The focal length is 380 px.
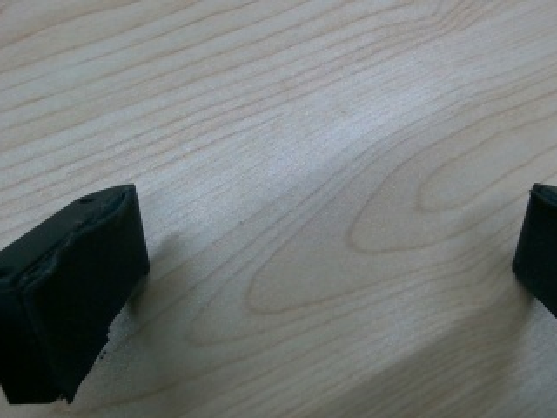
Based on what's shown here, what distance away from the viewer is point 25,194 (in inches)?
4.19

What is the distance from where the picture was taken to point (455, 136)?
0.349 ft

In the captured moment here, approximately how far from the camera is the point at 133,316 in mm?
93

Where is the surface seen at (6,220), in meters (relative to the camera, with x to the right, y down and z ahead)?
(-0.071, 0.003, 0.104)

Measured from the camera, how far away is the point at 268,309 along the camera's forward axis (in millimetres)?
91

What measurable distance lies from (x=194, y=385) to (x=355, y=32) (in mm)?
114

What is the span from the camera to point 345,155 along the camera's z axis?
4.17 inches

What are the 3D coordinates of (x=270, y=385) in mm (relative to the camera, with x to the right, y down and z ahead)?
(-2, 40, 86)

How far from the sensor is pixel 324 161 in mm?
106

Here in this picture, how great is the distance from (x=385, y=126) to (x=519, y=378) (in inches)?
2.86

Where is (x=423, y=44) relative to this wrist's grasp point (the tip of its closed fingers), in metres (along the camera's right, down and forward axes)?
(0.030, -0.056, 0.010)

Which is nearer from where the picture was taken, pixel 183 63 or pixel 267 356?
pixel 267 356

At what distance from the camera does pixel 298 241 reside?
0.10 m

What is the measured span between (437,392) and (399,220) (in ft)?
0.14

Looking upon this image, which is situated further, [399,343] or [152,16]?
[152,16]

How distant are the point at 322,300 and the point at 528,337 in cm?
5.0

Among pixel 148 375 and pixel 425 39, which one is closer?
pixel 148 375

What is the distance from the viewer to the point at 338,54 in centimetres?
11.9

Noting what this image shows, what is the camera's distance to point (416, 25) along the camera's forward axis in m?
0.12

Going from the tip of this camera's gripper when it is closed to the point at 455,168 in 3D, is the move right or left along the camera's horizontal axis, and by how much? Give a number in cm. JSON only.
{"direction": "right", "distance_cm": 3.2}

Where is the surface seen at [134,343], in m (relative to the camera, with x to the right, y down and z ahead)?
(-0.034, 0.032, 0.091)

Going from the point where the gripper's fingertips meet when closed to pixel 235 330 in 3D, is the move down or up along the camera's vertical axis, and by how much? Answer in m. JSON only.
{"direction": "down", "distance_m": 0.027}

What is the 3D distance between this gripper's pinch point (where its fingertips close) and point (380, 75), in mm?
46

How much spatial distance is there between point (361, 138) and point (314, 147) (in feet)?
0.05
